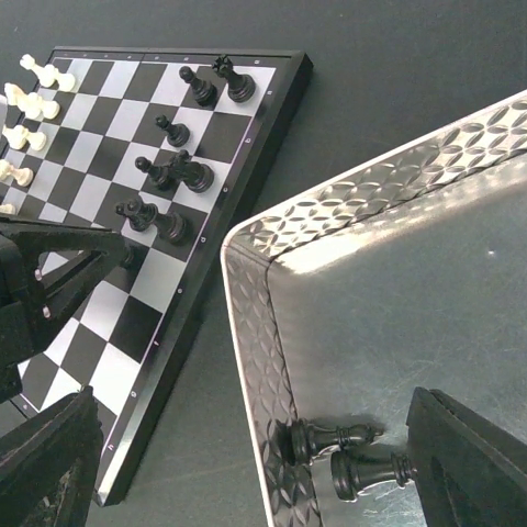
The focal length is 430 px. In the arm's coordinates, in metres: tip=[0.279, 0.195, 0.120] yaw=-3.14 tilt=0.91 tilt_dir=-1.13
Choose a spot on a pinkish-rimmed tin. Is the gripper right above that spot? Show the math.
Pinkish-rimmed tin: pixel (357, 210)
Spot straight below the gripper: (374, 416)
Error right in the picture ~ 0.005 m, after correcting for the viewing angle (in raw pixels, the point is left of the landing spot)
Error up in the picture ~ 0.090 m
Picture right, in the arm's axes = (cos(yaw), sin(yaw)) = (cos(-3.14), sin(-3.14)) = (-1.000, -0.002)
Picture up, in the arm's axes = (-sin(yaw), cos(yaw)) = (0.002, -1.000)
Move = error right * picture right + error up * picture up = 0.005 * (-1.000, -0.002) + 0.090 * (0.002, -1.000) = (-0.005, -0.090) m
New position = tip + move = (0.279, 0.195) + (-0.005, -0.090) = (0.274, 0.105) m
Distance to move = sqrt((-0.005)**2 + (-0.090)**2) = 0.090 m
Lined up (within 0.02 m)? 0.090 >= 0.02, so no
